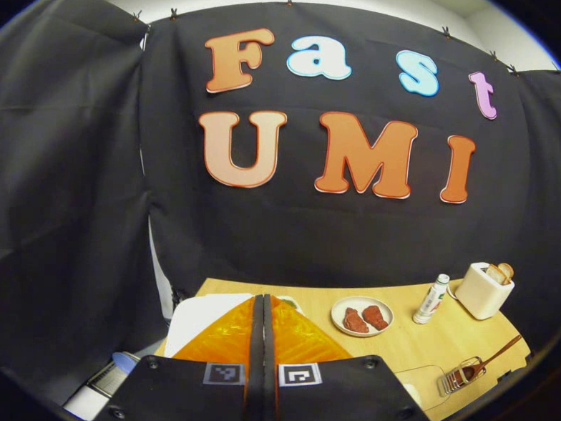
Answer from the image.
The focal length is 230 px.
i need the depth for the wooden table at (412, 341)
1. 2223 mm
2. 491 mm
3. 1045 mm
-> 2
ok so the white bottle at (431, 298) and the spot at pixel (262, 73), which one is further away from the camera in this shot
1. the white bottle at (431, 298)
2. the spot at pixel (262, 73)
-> 2
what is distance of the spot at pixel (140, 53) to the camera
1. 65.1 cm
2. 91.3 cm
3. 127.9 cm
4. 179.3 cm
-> 1
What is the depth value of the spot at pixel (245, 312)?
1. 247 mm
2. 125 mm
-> 2
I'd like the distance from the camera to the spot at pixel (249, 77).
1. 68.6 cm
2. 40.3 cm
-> 1
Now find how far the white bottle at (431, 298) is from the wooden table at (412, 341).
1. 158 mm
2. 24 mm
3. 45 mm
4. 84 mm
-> 1
